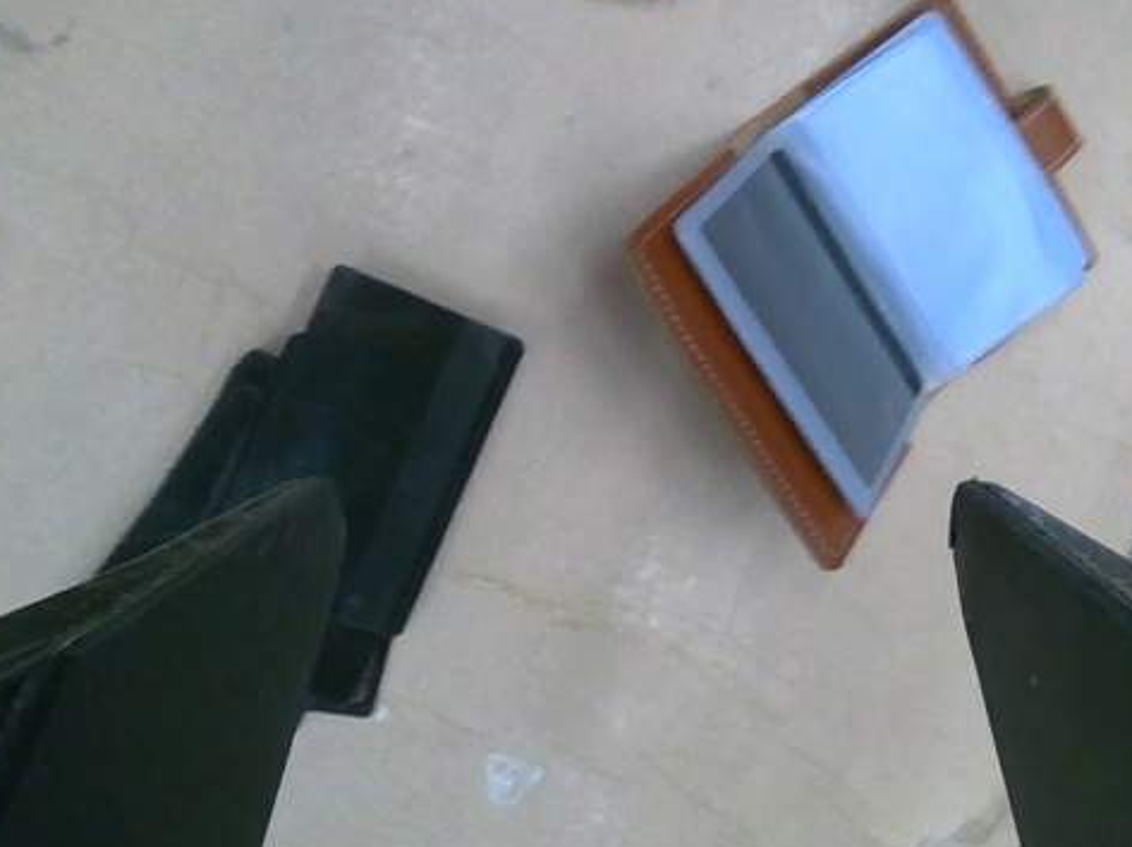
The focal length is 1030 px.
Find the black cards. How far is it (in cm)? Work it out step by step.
Pixel: (384, 434)
Endpoints: (197, 432), (444, 537)
Size in the image = √((444 − 197)² + (537 − 432)²) = 268 px
Real size ≈ 6.7 cm
Distance = focal length × real size / size in the image = 1030 × 6.7 / 268 = 25.8 cm
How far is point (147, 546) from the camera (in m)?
0.25
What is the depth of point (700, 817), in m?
0.32
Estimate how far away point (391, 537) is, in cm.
26.8
